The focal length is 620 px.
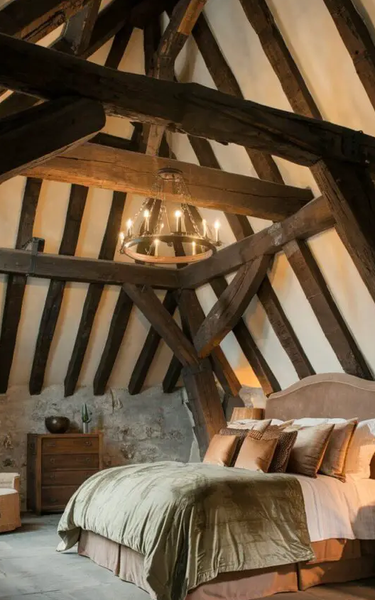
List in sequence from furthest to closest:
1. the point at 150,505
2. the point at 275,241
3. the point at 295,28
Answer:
the point at 275,241 > the point at 295,28 > the point at 150,505

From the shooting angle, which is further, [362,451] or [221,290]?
[221,290]

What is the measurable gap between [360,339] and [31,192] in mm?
3203

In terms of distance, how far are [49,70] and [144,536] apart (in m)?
2.59

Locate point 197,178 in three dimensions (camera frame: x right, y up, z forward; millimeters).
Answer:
(80, 943, 4775)

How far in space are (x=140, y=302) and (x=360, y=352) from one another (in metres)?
2.50

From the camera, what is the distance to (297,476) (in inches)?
167

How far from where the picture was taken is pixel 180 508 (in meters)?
3.57

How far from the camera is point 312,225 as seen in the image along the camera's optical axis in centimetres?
486

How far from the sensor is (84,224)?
629 centimetres

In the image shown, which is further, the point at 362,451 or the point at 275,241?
the point at 275,241

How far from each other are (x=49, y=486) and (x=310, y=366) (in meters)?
3.17

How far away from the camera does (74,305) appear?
6704mm

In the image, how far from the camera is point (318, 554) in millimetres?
3948

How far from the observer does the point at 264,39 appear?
14.9 feet

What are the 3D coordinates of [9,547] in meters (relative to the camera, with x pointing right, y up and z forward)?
(-1.45, -2.01, 5.09)

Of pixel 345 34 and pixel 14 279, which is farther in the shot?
pixel 14 279

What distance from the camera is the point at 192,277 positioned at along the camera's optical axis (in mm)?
6761

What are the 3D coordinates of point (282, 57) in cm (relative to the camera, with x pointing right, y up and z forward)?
(69, 178, 448)

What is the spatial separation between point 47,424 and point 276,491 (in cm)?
388

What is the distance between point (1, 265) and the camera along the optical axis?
584cm

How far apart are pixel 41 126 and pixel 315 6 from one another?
244cm

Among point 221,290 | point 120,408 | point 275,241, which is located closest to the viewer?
point 275,241
